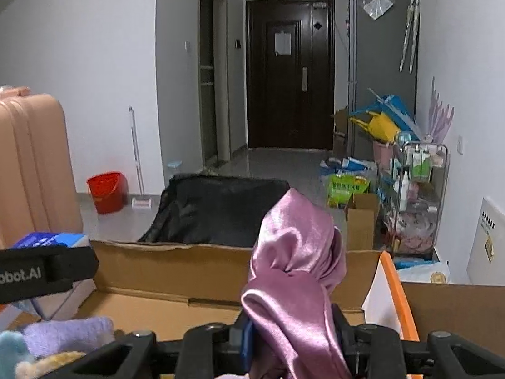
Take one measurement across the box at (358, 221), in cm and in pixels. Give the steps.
Actual size ≈ 16.8 cm
Edges: (346, 221), (375, 221)
Size in pixels = 375 - 346 = 29 px
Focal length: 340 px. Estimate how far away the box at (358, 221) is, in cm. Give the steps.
Distance from the camera = focal length * actual size / size in pixels = 340 * 16.8 / 29 = 197.0 cm
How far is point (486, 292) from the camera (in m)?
0.35
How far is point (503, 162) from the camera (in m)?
0.99
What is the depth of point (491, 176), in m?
1.09
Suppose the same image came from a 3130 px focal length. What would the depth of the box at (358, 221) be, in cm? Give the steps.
Distance from the camera = focal length * actual size / size in pixels = 3130 * 16.8 / 29 = 1813.2 cm
